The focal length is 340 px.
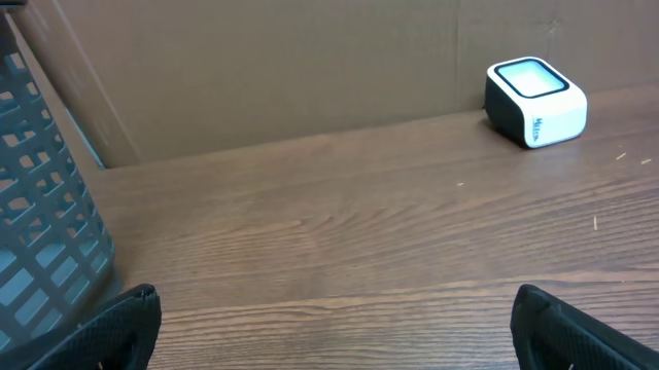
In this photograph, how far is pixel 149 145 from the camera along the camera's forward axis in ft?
2.253

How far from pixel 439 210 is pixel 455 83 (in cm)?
29.7

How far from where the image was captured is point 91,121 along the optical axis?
66.9 centimetres

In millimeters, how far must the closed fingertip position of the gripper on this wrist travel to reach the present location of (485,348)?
206

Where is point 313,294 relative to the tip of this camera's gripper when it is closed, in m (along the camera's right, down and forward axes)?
(-0.016, 0.068, 0.220)

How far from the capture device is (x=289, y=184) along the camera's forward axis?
1.615ft

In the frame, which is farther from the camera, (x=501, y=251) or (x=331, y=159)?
(x=331, y=159)

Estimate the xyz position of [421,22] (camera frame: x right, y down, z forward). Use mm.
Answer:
(144, -261, 528)

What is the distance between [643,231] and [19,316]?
0.534 m

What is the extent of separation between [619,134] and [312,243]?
0.434 metres

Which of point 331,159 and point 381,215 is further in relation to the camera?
point 331,159

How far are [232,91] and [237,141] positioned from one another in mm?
100

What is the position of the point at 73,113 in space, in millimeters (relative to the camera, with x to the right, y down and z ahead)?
(-516, -146, 663)

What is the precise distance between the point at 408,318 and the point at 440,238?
3.96 inches

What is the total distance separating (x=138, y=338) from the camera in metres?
0.084

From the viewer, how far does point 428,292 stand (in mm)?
292

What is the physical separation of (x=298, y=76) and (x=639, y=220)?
19.67 inches

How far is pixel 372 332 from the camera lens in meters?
0.270

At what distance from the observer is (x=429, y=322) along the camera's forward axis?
10.59 inches

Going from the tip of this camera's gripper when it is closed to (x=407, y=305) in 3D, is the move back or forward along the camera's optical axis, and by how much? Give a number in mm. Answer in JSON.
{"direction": "forward", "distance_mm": 190}

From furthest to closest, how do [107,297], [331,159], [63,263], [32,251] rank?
[331,159], [107,297], [63,263], [32,251]

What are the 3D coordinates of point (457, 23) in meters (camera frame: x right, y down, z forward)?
(0.200, -0.259, 0.526)

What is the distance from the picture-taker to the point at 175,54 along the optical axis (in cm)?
58.4

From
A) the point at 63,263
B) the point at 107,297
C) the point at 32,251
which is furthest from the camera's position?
the point at 107,297

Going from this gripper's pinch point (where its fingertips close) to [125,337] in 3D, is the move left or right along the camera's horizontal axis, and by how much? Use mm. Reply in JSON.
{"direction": "left", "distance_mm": 48}

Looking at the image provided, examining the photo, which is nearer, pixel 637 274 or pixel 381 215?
pixel 637 274

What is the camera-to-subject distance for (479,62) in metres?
0.555
